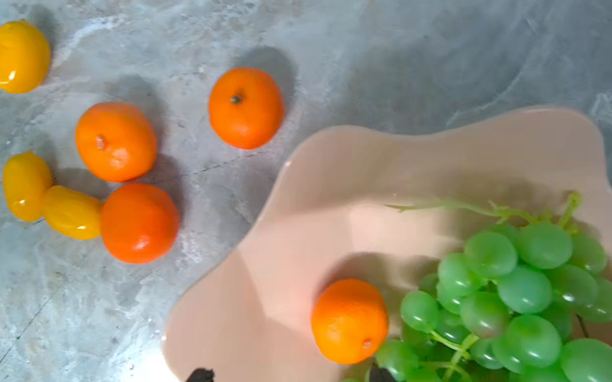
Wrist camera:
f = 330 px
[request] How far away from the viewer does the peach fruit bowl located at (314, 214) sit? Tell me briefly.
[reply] About 0.165 m.
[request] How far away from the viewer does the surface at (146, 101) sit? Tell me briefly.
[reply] About 0.201 m.
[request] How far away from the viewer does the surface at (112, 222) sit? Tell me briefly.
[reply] About 0.174 m.
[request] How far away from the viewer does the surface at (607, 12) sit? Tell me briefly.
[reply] About 0.205 m.
